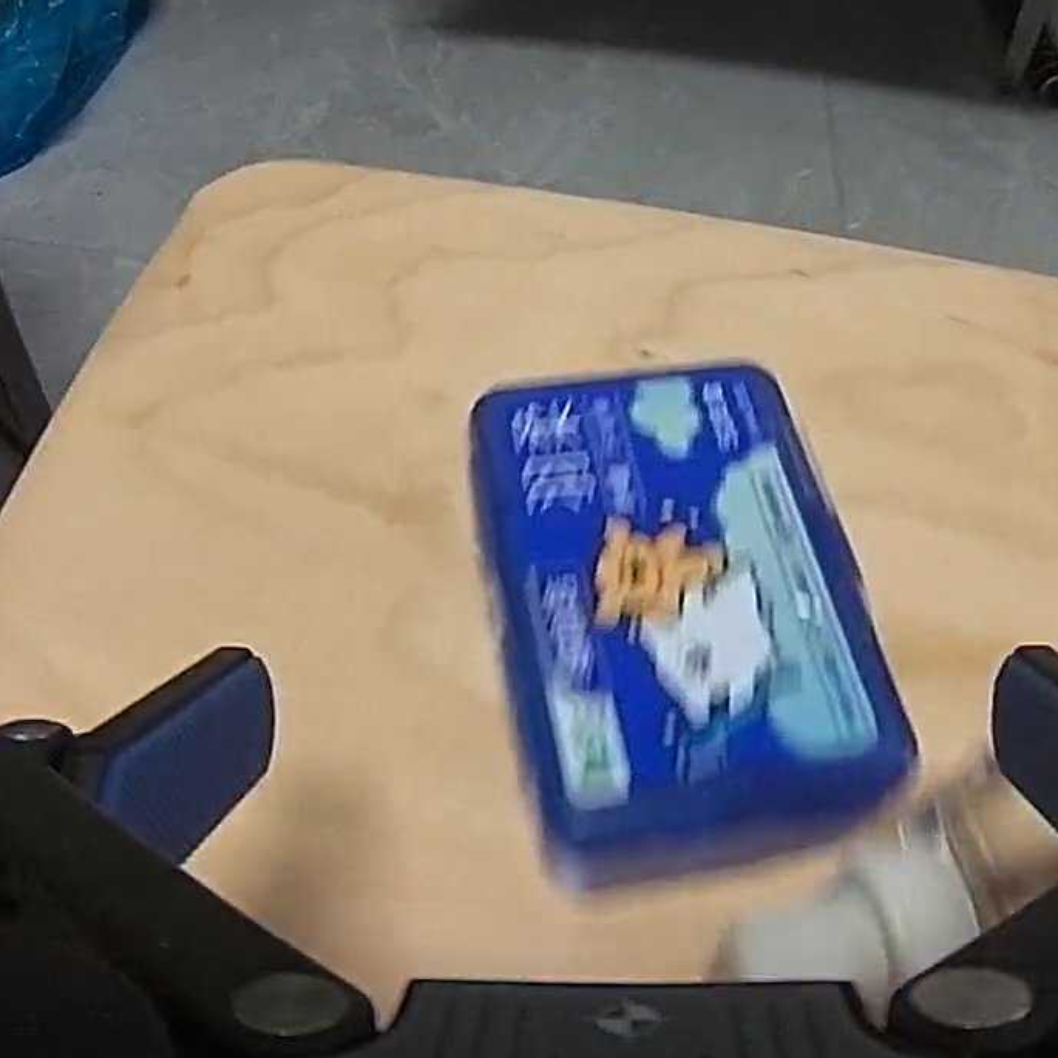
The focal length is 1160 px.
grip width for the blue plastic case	2.3 inches
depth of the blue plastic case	6.7 inches
